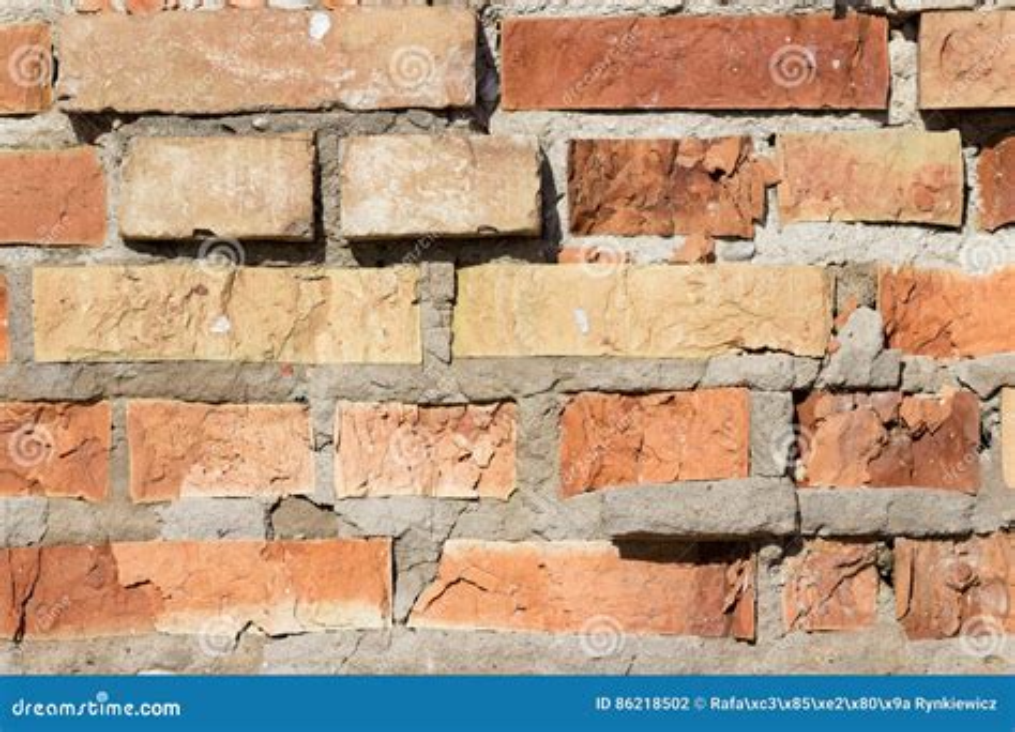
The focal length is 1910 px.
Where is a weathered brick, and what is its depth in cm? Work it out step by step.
Pixel: (268, 61)
Edge pixels: (63, 65), (474, 56)
Span in the image = √((474 − 63)² + (65 − 56)²) = 411 px
Actual span ≈ 25.8 cm
Depth = focal length × actual span / span in the image = 1910 × 25.8 / 411 = 119.9 cm
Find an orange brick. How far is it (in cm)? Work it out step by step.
Pixel: (589, 587)
Edge pixels: (431, 587), (752, 591)
Span in the image = √((752 − 431)² + (591 − 587)²) = 321 px
Actual span ≈ 20.5 cm
Depth = focal length × actual span / span in the image = 1910 × 20.5 / 321 = 122.0 cm
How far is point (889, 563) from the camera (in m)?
1.219
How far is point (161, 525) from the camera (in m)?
1.225
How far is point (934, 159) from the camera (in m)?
1.206
